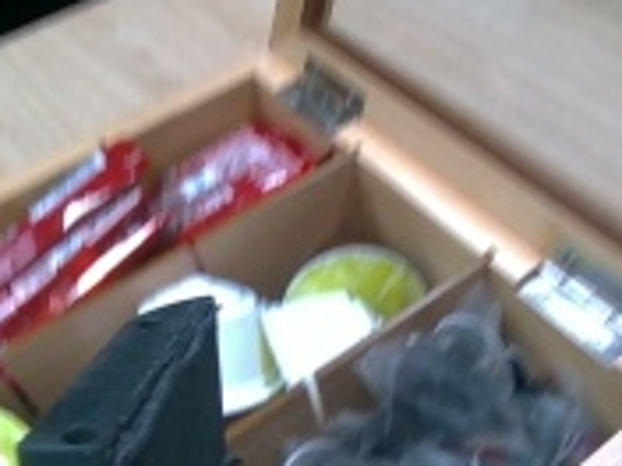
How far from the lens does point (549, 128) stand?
0.24 metres

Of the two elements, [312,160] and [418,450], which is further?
[312,160]

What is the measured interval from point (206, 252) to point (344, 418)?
0.247 ft

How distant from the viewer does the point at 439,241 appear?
0.26 m

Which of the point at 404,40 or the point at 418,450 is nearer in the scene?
the point at 418,450

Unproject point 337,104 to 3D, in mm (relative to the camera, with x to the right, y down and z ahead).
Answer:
(11, -49, 298)

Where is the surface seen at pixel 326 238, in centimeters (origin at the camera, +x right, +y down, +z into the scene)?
(0.7, 0.2, 29.2)

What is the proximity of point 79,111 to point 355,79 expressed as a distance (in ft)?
0.70

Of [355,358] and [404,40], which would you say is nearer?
[355,358]

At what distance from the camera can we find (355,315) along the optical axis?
248mm

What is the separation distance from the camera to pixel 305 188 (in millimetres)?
274

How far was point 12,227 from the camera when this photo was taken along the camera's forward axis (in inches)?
11.74

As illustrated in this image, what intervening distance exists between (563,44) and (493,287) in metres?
0.09

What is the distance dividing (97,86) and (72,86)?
0.050ft

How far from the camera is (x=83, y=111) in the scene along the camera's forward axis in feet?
1.47

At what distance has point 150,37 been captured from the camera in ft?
1.62

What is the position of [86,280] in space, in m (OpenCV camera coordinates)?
(-0.073, 0.016, 0.262)

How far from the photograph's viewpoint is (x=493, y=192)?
246mm

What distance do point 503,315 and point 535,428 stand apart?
0.122ft

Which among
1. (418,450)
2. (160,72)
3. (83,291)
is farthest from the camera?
(160,72)

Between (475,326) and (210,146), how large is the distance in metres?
0.15

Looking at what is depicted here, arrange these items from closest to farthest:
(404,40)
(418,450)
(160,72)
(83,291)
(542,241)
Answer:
(418,450) < (542,241) < (83,291) < (404,40) < (160,72)

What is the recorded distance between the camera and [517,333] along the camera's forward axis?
0.23 m
